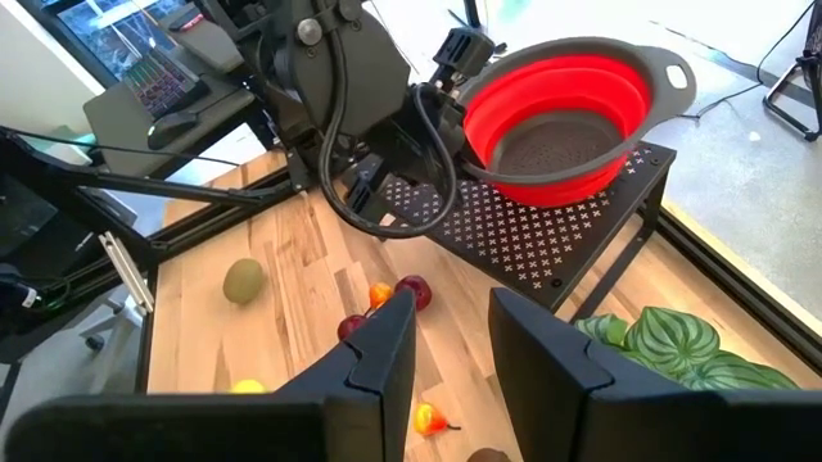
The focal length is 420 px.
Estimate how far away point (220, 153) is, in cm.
97.2
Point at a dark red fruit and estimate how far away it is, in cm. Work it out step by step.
Position in the image: (424, 288)
Edges: (402, 279), (429, 302)
Size in pixels = √((429 − 402)² + (302 − 279)²) = 35 px
True size ≈ 4.6 cm
Distance from the camera = focal length × true size / size in pixels = 420 × 4.6 / 35 = 55.2 cm
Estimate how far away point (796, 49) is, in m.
1.764
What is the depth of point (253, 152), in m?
0.932
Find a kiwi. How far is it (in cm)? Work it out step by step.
Position in the image: (244, 276)
Edges: (233, 302), (254, 259)
Size in pixels = √((254 − 233)² + (302 − 259)²) = 48 px
True size ≈ 7.1 cm
Distance from the camera = focal length × true size / size in pixels = 420 × 7.1 / 48 = 62.1 cm
